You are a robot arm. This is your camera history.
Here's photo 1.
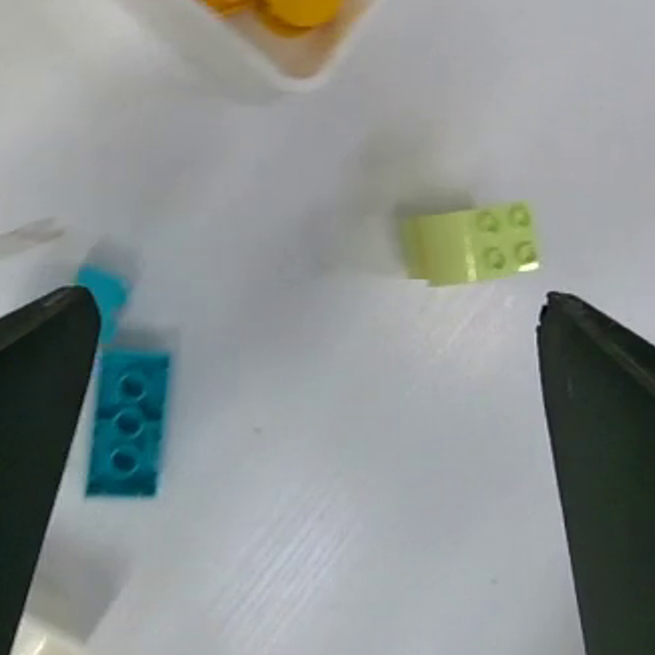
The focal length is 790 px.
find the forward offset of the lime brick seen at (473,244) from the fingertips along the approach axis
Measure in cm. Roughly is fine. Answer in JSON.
{"value_cm": 13}
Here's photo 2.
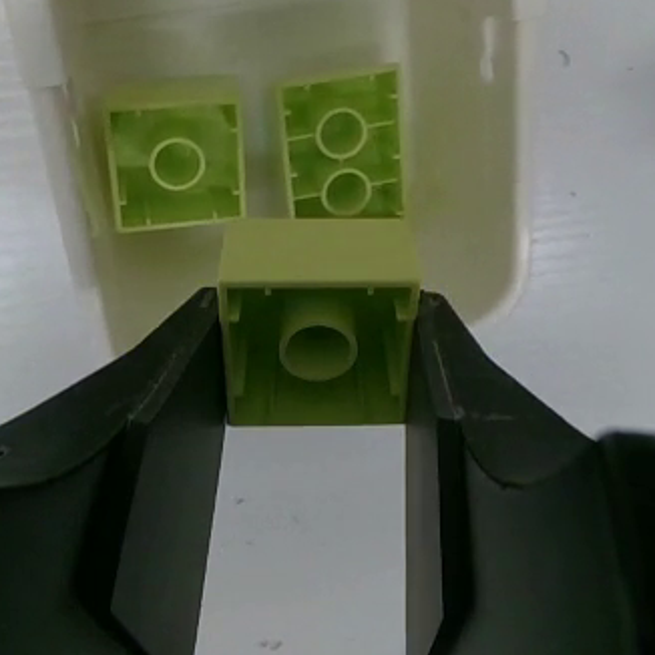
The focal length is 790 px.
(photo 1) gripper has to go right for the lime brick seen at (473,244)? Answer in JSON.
{"value": true}
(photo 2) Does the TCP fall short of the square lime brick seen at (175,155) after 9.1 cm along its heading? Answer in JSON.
{"value": false}
